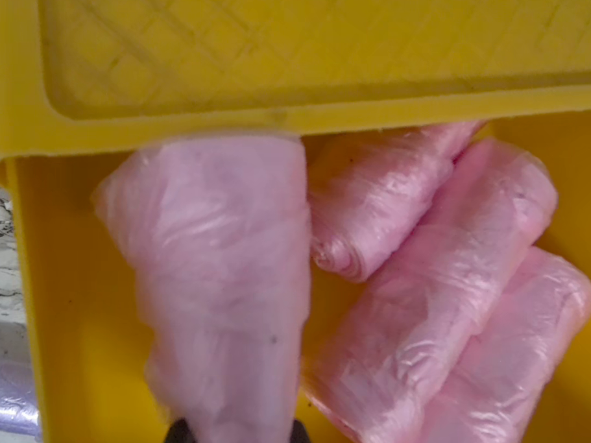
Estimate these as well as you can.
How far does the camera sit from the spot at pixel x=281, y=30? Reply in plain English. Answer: It's about 0.095 m away.
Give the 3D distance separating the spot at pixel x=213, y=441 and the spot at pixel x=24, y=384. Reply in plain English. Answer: ~0.212 m
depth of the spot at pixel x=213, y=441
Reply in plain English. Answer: It's about 0.075 m away.
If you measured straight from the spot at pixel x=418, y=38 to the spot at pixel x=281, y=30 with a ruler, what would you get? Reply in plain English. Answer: The distance is about 0.035 m.
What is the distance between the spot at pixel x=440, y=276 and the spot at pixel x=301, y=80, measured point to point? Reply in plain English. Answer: ~0.082 m
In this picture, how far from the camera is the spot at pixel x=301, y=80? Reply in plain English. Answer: Depth: 0.095 m.
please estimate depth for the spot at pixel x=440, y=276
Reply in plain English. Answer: The camera is 0.148 m from the spot at pixel x=440, y=276.
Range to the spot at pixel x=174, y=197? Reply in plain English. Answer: Close to 0.078 m.
